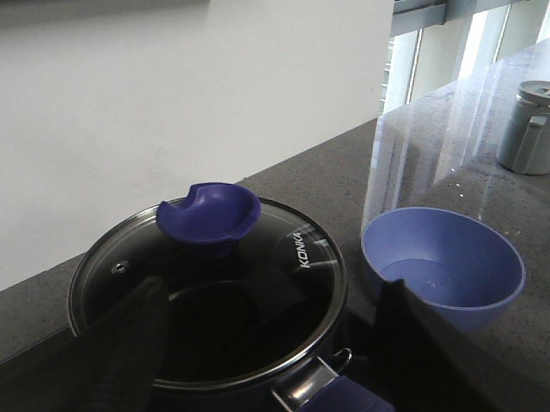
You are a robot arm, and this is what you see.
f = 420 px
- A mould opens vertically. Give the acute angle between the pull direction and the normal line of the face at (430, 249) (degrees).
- 65°
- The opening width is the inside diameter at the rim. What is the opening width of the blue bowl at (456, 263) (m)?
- 0.135m
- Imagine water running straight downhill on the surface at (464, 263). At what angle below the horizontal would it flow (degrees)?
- 62°
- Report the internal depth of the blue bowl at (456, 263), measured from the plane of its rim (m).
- 0.059m
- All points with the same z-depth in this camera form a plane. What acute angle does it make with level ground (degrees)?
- 55°
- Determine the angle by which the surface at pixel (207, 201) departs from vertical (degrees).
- 65°
